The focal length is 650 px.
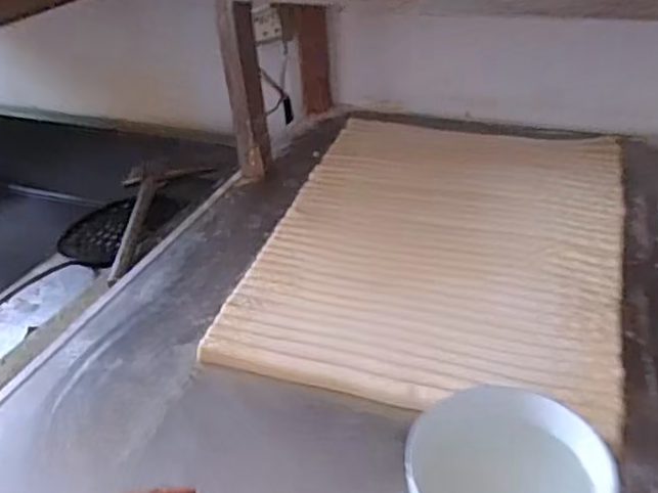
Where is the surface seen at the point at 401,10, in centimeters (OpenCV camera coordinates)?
(12.9, -41.7, 114.2)

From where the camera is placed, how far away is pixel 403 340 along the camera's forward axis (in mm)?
677

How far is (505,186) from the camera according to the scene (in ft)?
3.045

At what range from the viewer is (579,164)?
0.951 meters

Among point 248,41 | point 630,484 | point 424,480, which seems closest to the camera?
point 424,480

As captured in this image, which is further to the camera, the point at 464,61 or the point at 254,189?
the point at 464,61

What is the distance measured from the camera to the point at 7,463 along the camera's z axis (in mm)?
603

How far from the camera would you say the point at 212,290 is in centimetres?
80.3

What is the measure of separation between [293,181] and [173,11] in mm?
576

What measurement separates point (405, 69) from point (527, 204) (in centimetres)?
43.5

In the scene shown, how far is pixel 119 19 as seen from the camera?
1394mm

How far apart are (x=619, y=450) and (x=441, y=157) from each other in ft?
1.828

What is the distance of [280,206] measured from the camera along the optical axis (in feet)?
3.152

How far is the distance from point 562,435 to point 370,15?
2.905ft

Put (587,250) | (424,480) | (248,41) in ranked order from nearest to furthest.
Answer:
(424,480), (587,250), (248,41)

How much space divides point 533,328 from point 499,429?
0.211 meters

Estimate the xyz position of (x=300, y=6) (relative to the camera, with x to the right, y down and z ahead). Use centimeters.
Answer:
(-5.2, -43.5, 118.0)

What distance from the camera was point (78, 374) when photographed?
700mm

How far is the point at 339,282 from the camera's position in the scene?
764 millimetres

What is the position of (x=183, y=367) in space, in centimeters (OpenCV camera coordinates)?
(-15.4, 12.9, 69.6)

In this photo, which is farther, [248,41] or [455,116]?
[455,116]

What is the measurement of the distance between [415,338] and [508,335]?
96 millimetres

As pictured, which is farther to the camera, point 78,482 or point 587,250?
point 587,250
